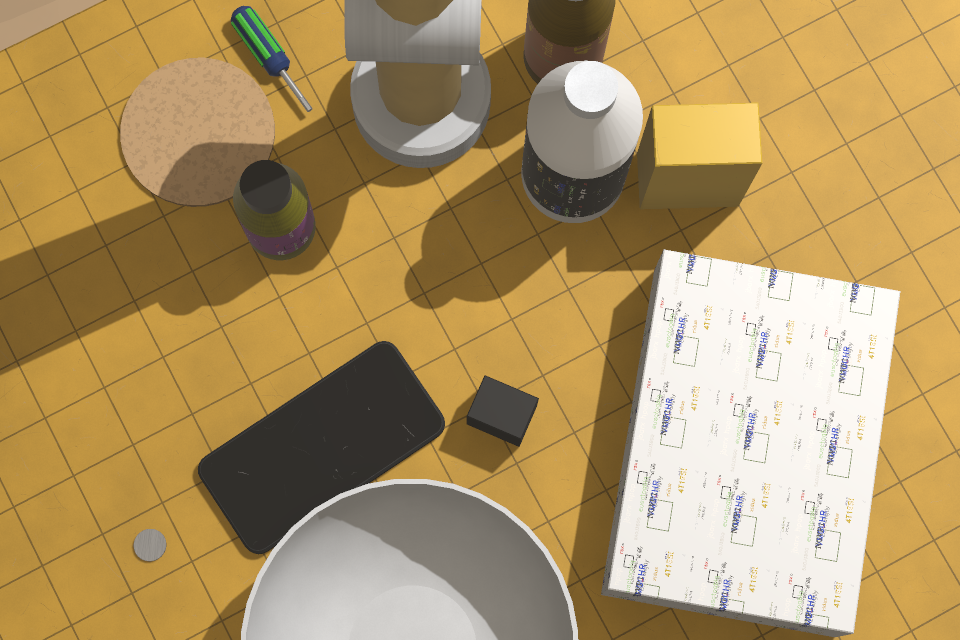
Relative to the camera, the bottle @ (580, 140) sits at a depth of 107.9 cm.
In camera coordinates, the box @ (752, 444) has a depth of 112.7 cm.
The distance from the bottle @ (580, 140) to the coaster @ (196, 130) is 28.0 cm.
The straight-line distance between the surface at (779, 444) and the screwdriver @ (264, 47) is 41.6 cm.
